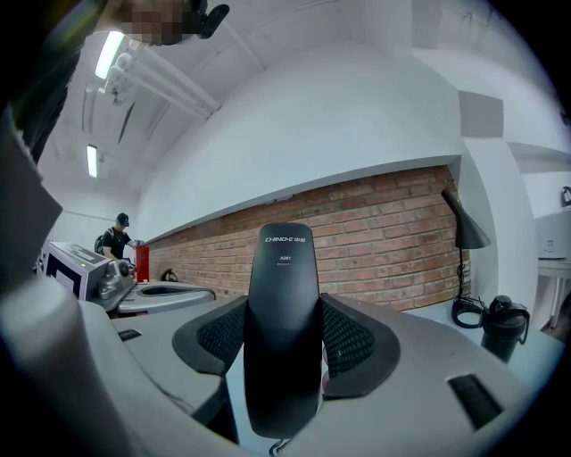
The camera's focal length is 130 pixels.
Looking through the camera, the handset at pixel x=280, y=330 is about 8.7 cm away.
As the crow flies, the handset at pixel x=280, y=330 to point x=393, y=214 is 70.0 cm.
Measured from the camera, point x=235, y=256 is 91.9 cm away.
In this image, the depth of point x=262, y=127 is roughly 78.5 cm.
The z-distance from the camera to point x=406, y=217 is 50.7 cm.
